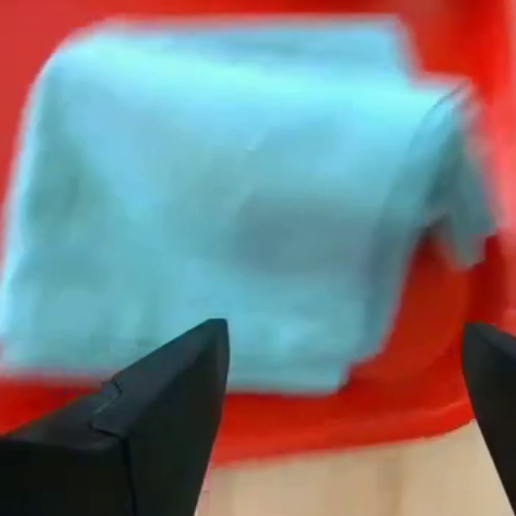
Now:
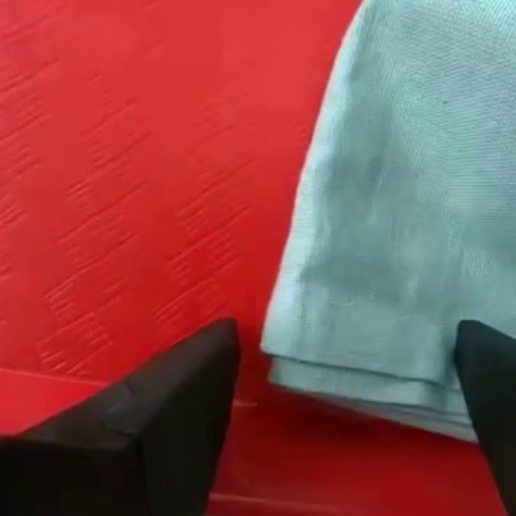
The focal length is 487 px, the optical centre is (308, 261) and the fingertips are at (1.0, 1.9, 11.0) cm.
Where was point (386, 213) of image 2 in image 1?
[84, 223]
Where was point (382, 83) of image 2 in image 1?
[65, 133]
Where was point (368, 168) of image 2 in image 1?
[66, 194]
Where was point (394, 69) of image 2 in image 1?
[72, 123]
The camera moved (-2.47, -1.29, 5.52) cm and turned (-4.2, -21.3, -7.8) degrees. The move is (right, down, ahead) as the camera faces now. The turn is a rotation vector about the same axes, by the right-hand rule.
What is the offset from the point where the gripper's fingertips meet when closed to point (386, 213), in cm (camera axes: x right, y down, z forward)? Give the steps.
Match in image 1: (84, 223)
Lens distortion: small
Corrected for the turn = (84, 223) rotated by (4.2, 21.3, 7.8) degrees = (286, 176)
Disparity in x = 286 - 386 = -100 px
Pixels from centre = 286 - 308 = -22 px
Depth = (focal length × move right - pixels from centre × move ahead) / disparity = (487 × (-2.47) - (-22) × 5.52) / (-100) = (-1202.89 - (-121.44)) / (-100) = -1081.45 / (-100) = 10.8 cm
Right of the camera = (x - centre x) × depth / focal length = (386 - 308) × 10.8 / 487 = 1.7 cm
Down from the camera = (y - centre y) × depth / focal length = (213 - 261) × 10.8 / 487 = -1.1 cm
From the fingertips = (right, down, depth) - fingertips = (1.7, -1.1, 10.8) - (1.0, 1.9, 11.0) = (0.7, -3.0, -0.2) cm
Would the fingertips close on that exact spot? no
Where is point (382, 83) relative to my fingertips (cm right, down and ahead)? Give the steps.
Match in image 1: (65, 133)
Lens distortion: small
Corrected for the turn = (65, 133) rotated by (4.2, 21.3, 7.8) degrees = (280, 90)
Disparity in x = 280 - 382 = -102 px
Pixels from centre = 280 - 308 = -28 px
Depth = (focal length × move right - pixels from centre × move ahead) / disparity = (487 × (-2.47) - (-28) × 5.52) / (-102) = (-1202.89 - (-154.56)) / (-102) = -1048.33 / (-102) = 10.3 cm
Right of the camera = (x - centre x) × depth / focal length = (382 - 308) × 10.3 / 487 = 1.6 cm
Down from the camera = (y - centre y) × depth / focal length = (83 - 261) × 10.3 / 487 = -3.8 cm
From the fingertips = (right, down, depth) - fingertips = (1.6, -3.8, 10.3) - (1.0, 1.9, 11.0) = (0.6, -5.7, -0.7) cm
Would the fingertips close on that exact spot? no
